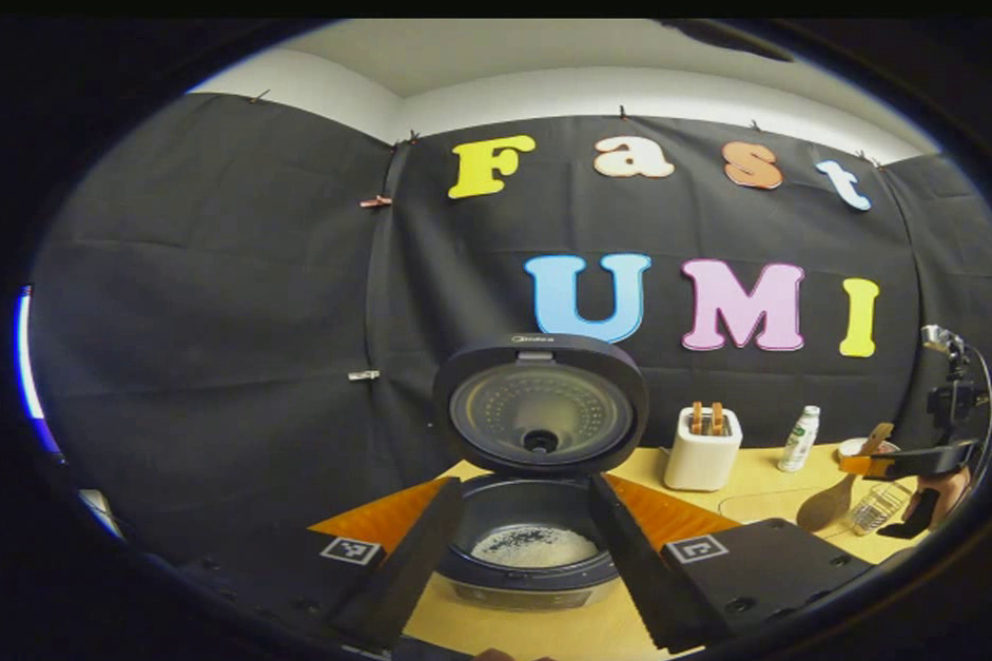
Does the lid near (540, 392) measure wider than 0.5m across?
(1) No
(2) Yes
(1) No
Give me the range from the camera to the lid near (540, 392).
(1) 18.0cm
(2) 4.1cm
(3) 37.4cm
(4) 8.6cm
(3) 37.4cm
